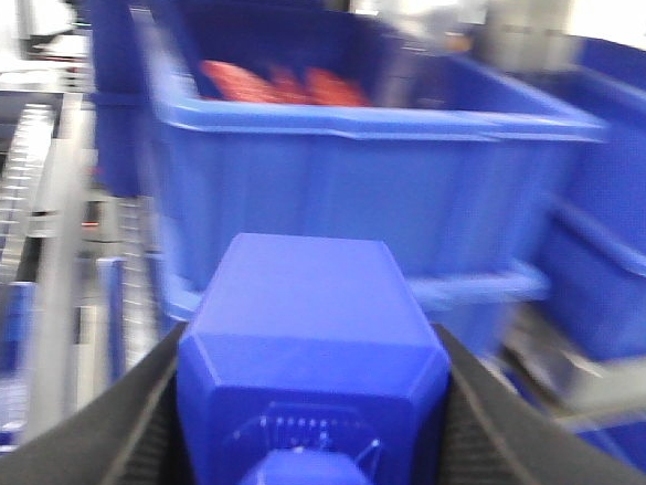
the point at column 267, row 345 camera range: 9 cm
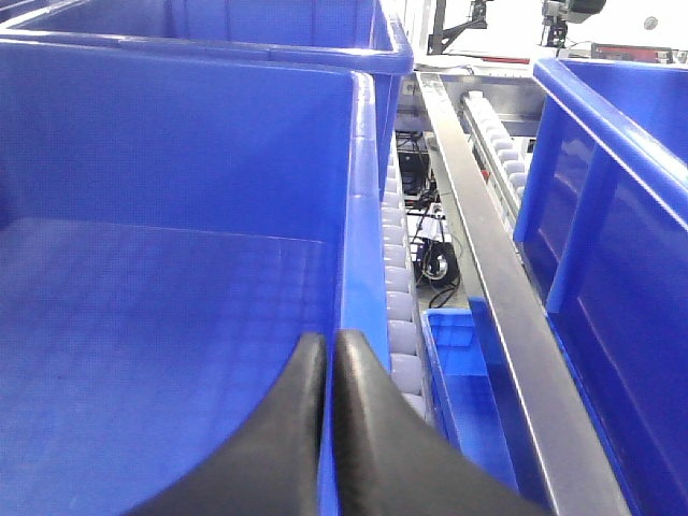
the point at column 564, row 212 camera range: 41 cm
